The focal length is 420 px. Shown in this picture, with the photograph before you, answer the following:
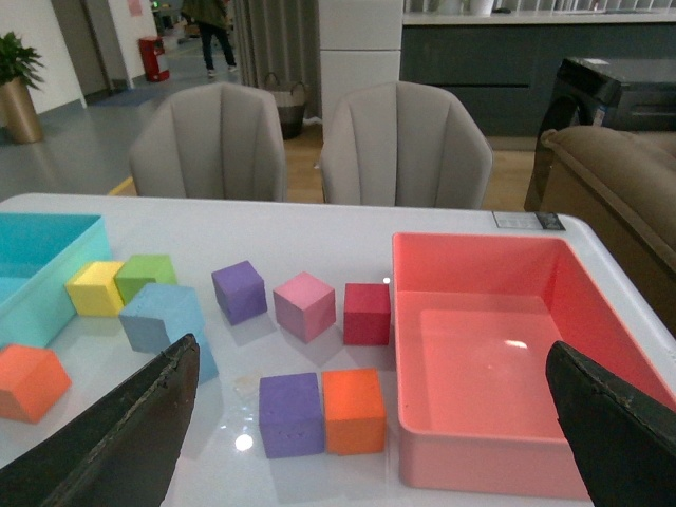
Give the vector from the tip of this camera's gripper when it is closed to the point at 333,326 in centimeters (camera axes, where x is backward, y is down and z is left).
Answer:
(-50.5, 7.6, 1.5)

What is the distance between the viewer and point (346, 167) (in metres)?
1.127

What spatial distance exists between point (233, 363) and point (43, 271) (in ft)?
0.926

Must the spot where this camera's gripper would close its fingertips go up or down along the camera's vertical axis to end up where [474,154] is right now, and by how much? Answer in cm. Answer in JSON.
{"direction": "up", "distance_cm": 29.9}

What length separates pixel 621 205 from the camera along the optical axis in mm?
1150

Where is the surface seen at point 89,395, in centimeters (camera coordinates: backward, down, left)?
(-50.3, 16.5, 30.1)

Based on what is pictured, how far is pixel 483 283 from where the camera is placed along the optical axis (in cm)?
63.8

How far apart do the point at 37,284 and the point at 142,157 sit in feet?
2.382

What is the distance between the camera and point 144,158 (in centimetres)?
118.3

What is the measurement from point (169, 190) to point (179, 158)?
100mm

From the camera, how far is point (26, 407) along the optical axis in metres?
0.456

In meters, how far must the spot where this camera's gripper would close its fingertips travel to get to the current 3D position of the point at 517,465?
0.340

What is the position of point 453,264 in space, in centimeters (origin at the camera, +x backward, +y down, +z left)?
(-62.6, 0.9, -17.1)

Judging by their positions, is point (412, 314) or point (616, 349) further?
point (412, 314)

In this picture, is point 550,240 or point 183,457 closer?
point 183,457

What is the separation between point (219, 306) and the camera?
64.3 cm

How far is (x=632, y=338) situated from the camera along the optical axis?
1.399 feet

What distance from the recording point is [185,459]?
0.437m

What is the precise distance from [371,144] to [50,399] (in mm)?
925

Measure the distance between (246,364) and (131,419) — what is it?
1.623 ft

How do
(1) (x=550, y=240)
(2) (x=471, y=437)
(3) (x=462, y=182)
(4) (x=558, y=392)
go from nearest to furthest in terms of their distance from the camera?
1. (4) (x=558, y=392)
2. (2) (x=471, y=437)
3. (1) (x=550, y=240)
4. (3) (x=462, y=182)

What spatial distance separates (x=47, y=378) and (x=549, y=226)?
34.00 inches

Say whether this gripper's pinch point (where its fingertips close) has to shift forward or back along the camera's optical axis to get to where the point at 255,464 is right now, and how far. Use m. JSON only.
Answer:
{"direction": "forward", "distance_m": 0.332}

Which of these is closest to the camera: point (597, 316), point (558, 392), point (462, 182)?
point (558, 392)

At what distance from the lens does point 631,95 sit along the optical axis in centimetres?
157.2

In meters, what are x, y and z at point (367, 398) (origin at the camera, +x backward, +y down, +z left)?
(-0.424, 0.141, -0.029)

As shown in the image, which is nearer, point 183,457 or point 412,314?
point 183,457
